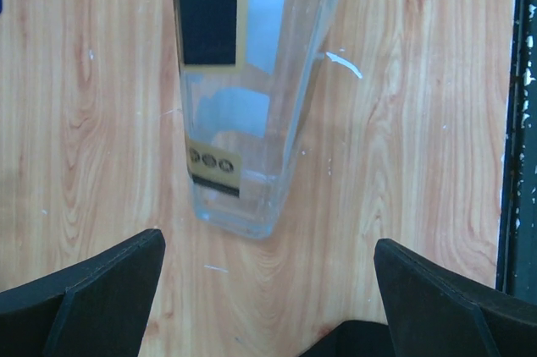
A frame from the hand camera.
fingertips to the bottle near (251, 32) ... 3 inches
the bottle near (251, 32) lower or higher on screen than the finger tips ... higher
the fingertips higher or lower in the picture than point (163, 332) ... higher
